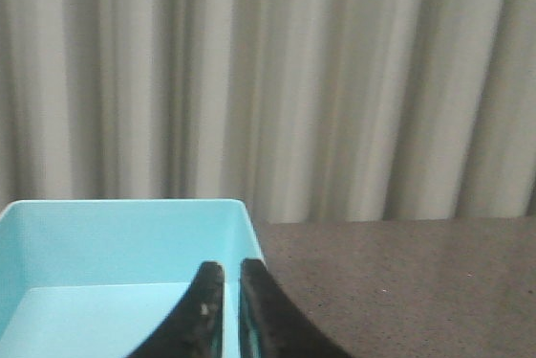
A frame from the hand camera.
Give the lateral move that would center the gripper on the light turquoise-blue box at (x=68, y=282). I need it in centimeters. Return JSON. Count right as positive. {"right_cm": -17.0}
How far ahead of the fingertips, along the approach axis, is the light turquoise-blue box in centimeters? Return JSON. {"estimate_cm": 34.6}
